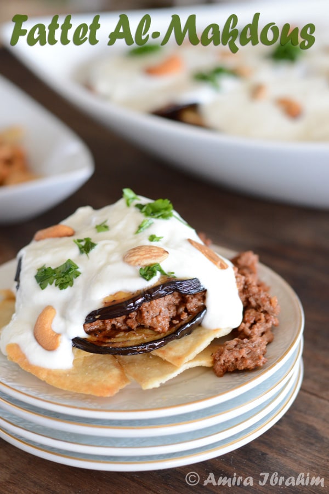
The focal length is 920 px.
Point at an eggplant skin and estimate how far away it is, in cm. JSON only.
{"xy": [144, 345], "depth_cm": 46.7}
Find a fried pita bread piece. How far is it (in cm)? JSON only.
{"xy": [79, 374], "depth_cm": 46.7}
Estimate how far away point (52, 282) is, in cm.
48.1
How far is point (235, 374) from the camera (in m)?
0.47
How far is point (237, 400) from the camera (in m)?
0.46
